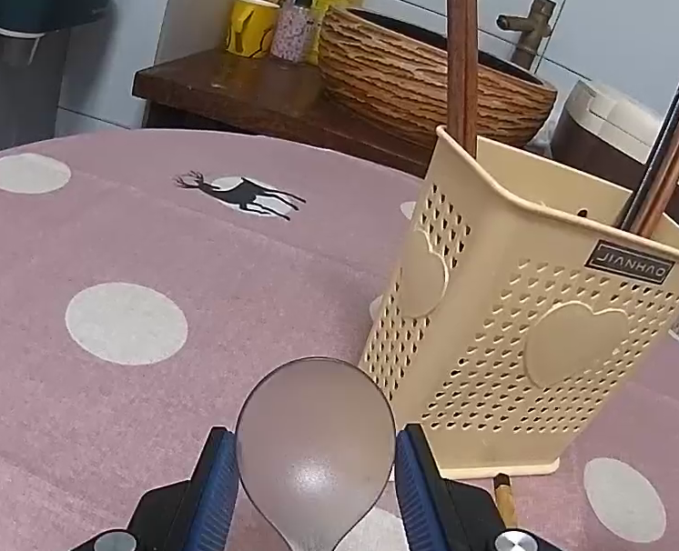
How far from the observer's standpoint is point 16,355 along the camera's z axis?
0.24m

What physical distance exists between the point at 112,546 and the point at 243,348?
9.30 inches

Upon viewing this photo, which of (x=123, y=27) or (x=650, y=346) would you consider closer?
(x=650, y=346)

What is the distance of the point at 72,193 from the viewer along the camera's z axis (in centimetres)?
38.8

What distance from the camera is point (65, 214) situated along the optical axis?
36.0 centimetres

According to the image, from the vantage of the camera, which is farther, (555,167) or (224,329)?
(224,329)

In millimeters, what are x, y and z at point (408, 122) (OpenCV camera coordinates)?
(94, -209, 738)

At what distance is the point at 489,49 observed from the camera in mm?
1036

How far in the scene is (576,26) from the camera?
0.98m

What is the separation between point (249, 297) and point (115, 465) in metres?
0.15

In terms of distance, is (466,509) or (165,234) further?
(165,234)

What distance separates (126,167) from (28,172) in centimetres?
8.7

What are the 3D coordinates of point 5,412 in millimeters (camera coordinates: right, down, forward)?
(-151, 61, 216)

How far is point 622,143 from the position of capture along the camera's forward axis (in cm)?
62.9

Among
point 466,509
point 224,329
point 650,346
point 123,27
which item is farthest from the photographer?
point 123,27

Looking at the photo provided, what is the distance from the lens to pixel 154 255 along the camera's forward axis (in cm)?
35.7

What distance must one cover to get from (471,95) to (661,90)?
1055mm

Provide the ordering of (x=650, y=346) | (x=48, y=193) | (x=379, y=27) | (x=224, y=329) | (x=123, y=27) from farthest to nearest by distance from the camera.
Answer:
1. (x=123, y=27)
2. (x=379, y=27)
3. (x=48, y=193)
4. (x=224, y=329)
5. (x=650, y=346)

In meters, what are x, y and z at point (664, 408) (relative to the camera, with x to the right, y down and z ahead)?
(0.273, 0.108, 0.400)

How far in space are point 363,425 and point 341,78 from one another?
2.363ft

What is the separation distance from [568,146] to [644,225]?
495 millimetres

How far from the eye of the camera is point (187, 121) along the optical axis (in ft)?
2.49

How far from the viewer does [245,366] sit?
297 millimetres
